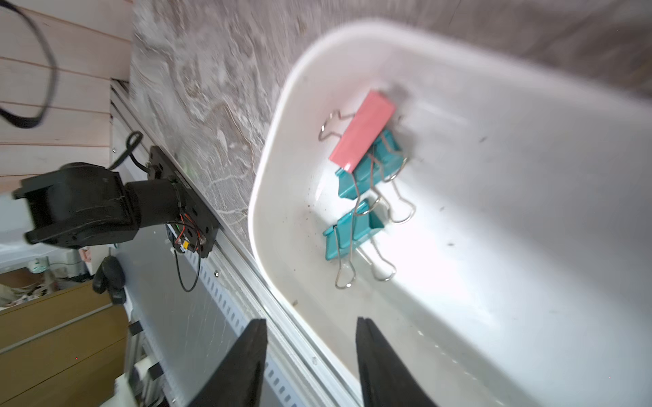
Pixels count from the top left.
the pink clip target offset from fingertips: Right by 3.6 cm / up by 6.8 cm / forward by 8.8 cm
